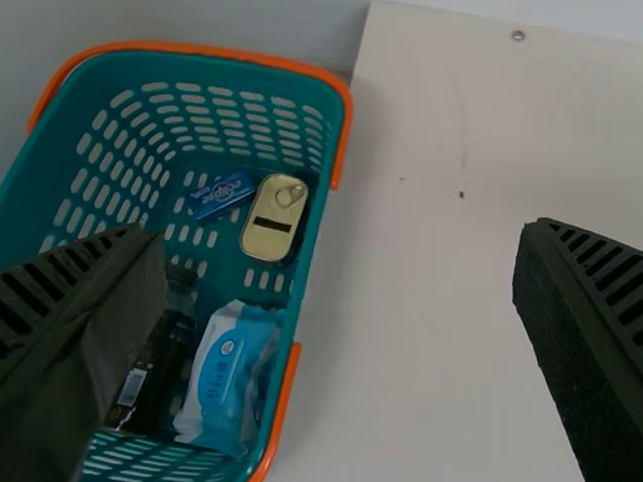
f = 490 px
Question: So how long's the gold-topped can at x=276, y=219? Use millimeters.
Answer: Roughly 104 mm at its longest.

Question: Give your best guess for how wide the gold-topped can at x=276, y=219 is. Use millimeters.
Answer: Looks like 56 mm.

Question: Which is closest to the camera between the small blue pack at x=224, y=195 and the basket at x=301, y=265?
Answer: Looks like the basket.

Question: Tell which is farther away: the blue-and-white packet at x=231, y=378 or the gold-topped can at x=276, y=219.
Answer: Probably the gold-topped can.

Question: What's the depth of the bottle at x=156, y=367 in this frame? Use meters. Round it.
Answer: Depth: 0.47 m.

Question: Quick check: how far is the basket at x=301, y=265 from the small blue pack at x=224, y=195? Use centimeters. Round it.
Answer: It's about 25 cm.

